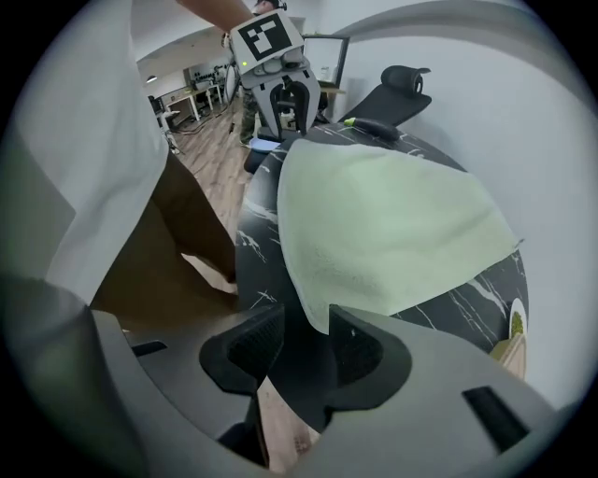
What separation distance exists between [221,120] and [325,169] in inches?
131.16

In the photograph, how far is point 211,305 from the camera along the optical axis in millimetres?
288

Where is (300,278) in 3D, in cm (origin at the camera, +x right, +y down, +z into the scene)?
(-0.3, 3.9, 12.8)

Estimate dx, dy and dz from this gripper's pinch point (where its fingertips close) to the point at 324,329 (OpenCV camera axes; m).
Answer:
(0.024, 0.024, -0.002)

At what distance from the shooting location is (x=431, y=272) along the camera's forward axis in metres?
0.133

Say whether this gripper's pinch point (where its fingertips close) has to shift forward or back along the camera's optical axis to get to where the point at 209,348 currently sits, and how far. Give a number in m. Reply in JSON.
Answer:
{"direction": "back", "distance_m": 0.062}

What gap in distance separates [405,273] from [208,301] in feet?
1.261

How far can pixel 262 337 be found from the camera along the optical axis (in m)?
0.075

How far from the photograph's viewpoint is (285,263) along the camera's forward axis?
5.36 inches

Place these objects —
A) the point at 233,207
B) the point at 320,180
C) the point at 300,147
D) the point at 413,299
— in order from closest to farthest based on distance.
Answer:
the point at 413,299 → the point at 320,180 → the point at 300,147 → the point at 233,207

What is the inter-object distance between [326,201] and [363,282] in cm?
10.5

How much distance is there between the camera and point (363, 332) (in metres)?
0.060

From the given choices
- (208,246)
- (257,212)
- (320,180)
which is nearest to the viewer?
(257,212)

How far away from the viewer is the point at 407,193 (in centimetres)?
19.6

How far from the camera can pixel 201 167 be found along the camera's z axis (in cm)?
127.9

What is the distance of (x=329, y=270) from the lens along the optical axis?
0.132m

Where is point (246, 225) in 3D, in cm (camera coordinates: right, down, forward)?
(-6.7, -1.4, 15.6)

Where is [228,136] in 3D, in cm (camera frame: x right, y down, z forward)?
(-110.7, -148.1, 167.0)

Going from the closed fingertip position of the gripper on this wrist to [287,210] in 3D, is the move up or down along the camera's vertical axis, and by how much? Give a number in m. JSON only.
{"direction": "up", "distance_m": 0.085}

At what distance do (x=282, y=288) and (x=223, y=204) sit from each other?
1145mm

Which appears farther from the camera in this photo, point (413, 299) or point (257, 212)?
point (257, 212)

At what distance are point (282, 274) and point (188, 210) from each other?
0.943ft

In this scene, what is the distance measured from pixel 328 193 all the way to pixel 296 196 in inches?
1.67

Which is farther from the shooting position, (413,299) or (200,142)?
(200,142)

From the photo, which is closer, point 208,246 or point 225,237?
point 208,246

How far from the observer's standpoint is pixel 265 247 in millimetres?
143

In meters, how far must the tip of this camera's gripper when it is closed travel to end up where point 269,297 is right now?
0.027
